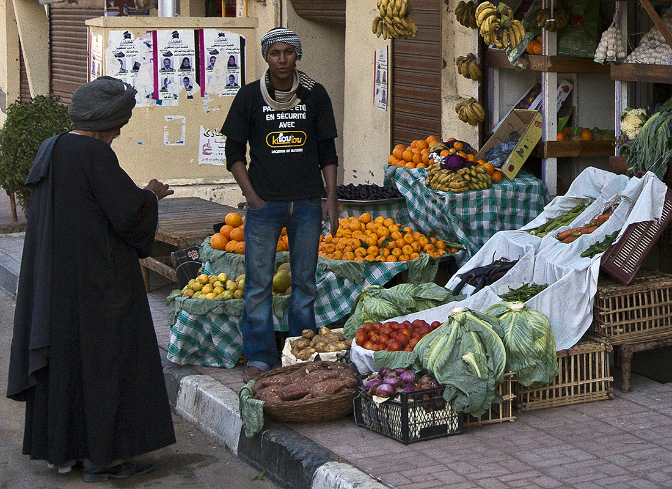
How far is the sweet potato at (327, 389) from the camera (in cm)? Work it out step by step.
Opposite edges: (310, 393), (344, 382)
Actual size ≈ 19.2 cm
Size in the image = √((344 − 310)² + (393 − 382)²) = 36 px
Focal length ≈ 930 px
Depth = focal length × actual size / size in the image = 930 × 19.2 / 36 = 496.0 cm
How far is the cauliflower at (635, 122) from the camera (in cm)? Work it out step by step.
Opposite edges: (632, 108), (632, 139)
Actual size ≈ 19.4 cm
Size in the image = 139 − 108 = 31 px
Depth = focal length × actual size / size in the image = 930 × 19.4 / 31 = 582.0 cm
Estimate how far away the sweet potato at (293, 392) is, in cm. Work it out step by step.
Opposite edges: (279, 392), (308, 392)
Actual size ≈ 15.6 cm
Size in the image = 308 − 279 = 29 px
Depth = focal length × actual size / size in the image = 930 × 15.6 / 29 = 500.3 cm
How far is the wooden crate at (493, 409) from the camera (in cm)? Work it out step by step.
Opposite edges: (505, 373), (505, 421)
Actual size ≈ 25.1 cm
Size in the image = 421 − 373 = 48 px
Depth = focal length × actual size / size in the image = 930 × 25.1 / 48 = 486.3 cm
